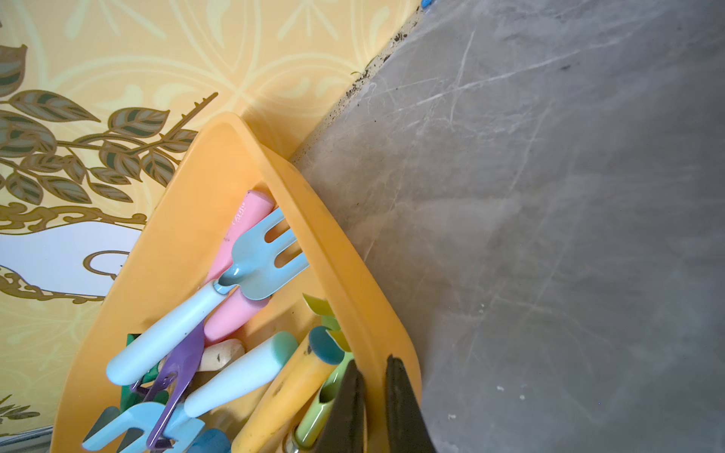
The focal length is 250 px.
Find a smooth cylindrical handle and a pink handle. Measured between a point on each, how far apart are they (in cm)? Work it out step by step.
Smooth cylindrical handle: at (142, 354), depth: about 18.9 cm
Pink handle: at (235, 312), depth: about 20.1 cm
Difference across the image: about 6.8 cm
Depth difference = 20.1 - 18.9 = 1.2 cm
Distance = sqrt(difference across the image^2 + depth difference^2) = sqrt(6.8^2 + 1.2^2) = 6.9 cm
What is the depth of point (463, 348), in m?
0.132
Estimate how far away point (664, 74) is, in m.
0.113
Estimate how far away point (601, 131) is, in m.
0.121
